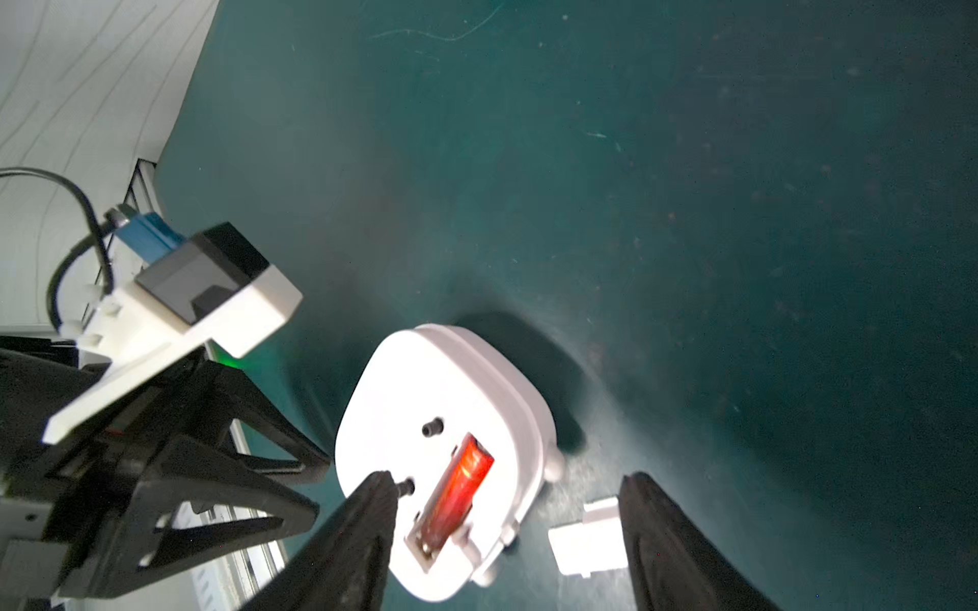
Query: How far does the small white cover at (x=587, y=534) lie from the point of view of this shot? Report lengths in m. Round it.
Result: 0.15m
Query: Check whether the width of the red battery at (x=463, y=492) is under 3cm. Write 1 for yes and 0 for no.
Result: 1
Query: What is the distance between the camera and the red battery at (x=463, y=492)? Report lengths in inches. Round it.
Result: 5in
